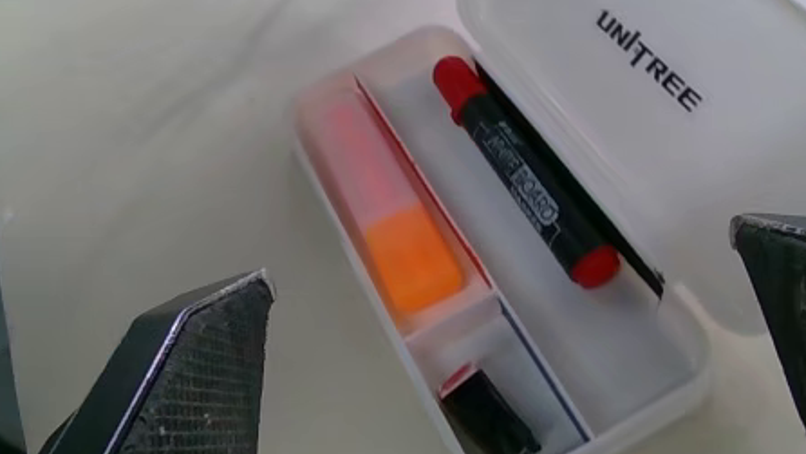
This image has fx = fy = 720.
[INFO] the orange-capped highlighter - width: 1.0 inches.
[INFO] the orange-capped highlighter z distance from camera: 9.9 inches.
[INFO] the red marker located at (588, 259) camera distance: 9.6 inches.
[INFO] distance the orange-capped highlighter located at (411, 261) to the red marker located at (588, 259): 2.4 inches.
